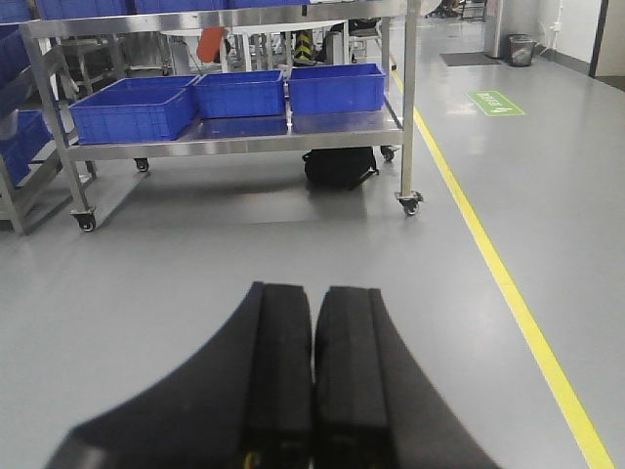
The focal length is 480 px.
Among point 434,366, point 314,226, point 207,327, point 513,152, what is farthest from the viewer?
point 513,152

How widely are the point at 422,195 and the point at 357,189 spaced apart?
0.999 feet

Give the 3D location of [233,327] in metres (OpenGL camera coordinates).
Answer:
(-0.016, -0.024, -0.100)

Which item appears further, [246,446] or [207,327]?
[207,327]

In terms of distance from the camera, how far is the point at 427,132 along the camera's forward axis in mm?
3089

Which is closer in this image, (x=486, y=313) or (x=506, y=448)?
(x=506, y=448)

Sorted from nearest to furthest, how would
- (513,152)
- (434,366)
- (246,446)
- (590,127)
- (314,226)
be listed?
(246,446), (434,366), (314,226), (513,152), (590,127)

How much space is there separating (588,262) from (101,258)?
1794mm

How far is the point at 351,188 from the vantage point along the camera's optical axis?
2.342m

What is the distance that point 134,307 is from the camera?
159.5 centimetres

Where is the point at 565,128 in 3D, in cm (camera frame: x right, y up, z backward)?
(157.0, 51.4, -300.5)

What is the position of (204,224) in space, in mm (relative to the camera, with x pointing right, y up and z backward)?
(-451, -52, -2091)

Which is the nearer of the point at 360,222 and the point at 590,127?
the point at 360,222

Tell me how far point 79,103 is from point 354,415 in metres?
2.249

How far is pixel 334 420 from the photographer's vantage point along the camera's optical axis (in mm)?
77

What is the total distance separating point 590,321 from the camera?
4.751 feet

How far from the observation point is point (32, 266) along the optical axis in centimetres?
185.9

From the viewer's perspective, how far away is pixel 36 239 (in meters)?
2.047

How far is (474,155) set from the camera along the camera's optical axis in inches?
105.36

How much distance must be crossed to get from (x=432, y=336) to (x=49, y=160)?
1947mm

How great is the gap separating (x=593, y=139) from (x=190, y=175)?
2.286m

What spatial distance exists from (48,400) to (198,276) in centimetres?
61.4

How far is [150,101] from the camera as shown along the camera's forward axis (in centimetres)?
231.6
